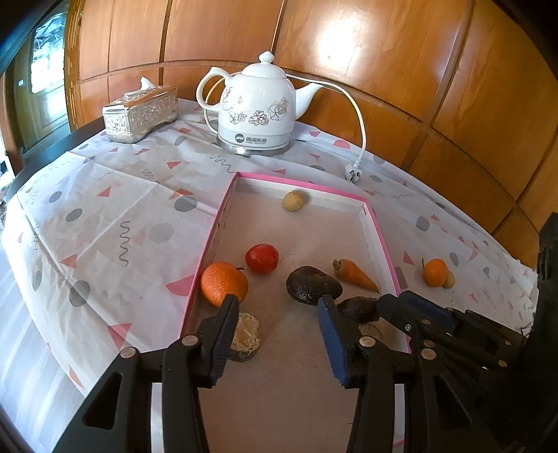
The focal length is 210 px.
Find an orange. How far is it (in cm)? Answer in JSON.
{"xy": [221, 279], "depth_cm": 15.4}
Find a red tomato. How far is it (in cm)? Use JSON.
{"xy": [262, 258], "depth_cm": 19.1}
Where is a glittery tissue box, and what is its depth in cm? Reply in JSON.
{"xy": [130, 117], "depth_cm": 30.8}
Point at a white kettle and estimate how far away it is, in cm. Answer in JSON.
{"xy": [260, 106], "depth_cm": 29.9}
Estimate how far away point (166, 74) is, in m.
0.44
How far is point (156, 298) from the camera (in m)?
0.17
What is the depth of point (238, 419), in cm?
11.6
